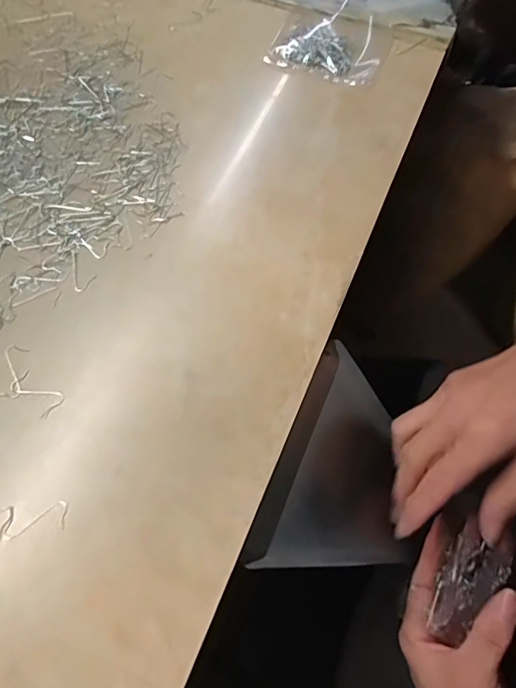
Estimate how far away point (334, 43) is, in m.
0.432
